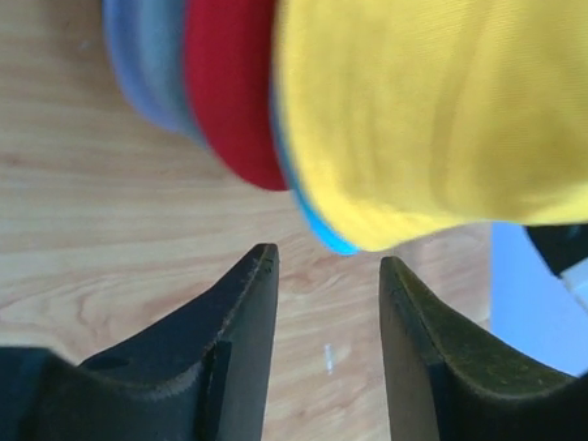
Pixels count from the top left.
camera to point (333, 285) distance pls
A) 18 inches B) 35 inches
A
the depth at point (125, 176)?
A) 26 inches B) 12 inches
B
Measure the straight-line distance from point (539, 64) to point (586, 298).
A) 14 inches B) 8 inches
A
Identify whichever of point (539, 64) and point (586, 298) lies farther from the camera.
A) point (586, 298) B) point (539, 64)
A
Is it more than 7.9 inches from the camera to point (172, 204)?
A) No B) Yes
B
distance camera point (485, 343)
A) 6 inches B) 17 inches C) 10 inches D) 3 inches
D
